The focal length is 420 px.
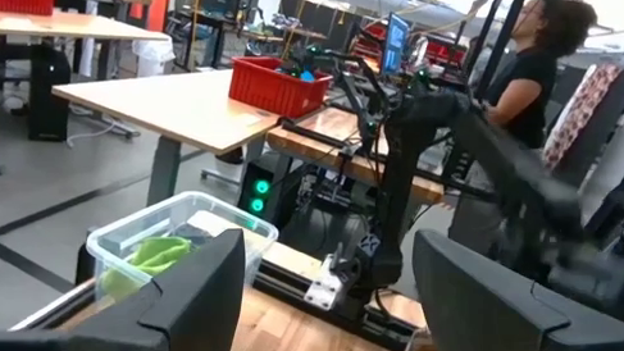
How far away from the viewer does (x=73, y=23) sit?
119.80 inches

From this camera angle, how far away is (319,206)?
297.5 cm

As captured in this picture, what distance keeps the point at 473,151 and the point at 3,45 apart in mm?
3813

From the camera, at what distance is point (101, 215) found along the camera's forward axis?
2444 millimetres

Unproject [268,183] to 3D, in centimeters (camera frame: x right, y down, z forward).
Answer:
(-25.1, 4.8, 236.3)

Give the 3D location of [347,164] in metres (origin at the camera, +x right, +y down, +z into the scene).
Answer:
(0.151, -0.046, 1.790)

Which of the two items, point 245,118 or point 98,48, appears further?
point 98,48

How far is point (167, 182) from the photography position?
6.210 ft

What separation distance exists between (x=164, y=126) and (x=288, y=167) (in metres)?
0.85

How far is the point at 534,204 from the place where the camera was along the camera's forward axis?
0.45 meters

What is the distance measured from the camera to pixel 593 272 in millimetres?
410

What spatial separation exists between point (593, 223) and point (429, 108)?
194.8cm

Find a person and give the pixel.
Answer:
(531, 67)

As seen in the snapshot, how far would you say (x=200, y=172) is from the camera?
11.253ft

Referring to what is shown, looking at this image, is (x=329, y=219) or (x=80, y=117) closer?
(x=329, y=219)

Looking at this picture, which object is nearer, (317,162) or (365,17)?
(317,162)

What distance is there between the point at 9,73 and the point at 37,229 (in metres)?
2.00

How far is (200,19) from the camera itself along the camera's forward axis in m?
5.22
